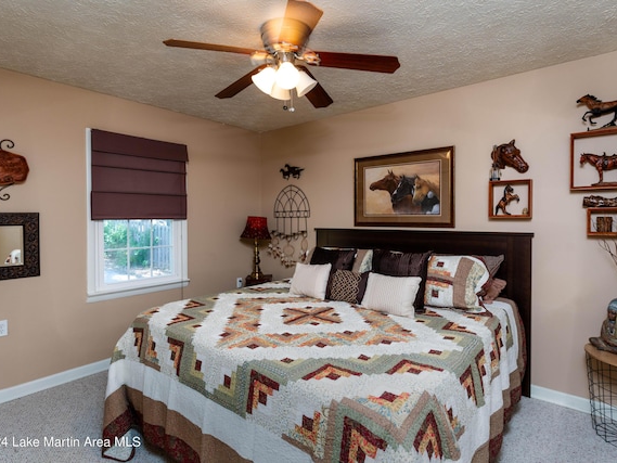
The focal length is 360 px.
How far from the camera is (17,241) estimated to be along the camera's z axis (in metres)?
2.76

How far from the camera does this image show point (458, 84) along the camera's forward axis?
9.42ft

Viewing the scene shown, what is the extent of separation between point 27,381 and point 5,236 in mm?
1138

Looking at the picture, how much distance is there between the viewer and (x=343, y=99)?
325cm

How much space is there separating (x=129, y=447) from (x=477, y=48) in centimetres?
320

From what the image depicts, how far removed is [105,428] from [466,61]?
10.7ft

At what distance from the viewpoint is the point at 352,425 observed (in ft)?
4.02

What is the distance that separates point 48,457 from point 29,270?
4.65ft

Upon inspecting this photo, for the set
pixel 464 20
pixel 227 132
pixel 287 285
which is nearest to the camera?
pixel 464 20

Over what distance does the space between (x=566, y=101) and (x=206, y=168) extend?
3.34 m

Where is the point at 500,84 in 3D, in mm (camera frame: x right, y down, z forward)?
(1496, -1149, 2753)

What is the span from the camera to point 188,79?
286 centimetres

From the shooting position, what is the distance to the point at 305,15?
1589 millimetres

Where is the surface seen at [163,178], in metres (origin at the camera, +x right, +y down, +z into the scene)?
(-1.45, -0.53, 3.59)

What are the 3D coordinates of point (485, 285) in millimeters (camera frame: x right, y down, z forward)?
(1262, 386, 2526)

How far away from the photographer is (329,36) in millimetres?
2144

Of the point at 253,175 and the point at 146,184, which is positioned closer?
the point at 146,184

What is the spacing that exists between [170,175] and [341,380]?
9.66ft

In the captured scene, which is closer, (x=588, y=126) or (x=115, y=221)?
(x=588, y=126)

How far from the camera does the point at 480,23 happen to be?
1.99 metres

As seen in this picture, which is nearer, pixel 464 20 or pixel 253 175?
pixel 464 20

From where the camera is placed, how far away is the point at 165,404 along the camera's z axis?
6.28ft

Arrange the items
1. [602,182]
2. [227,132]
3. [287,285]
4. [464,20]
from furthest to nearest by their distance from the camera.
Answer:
[227,132]
[287,285]
[602,182]
[464,20]
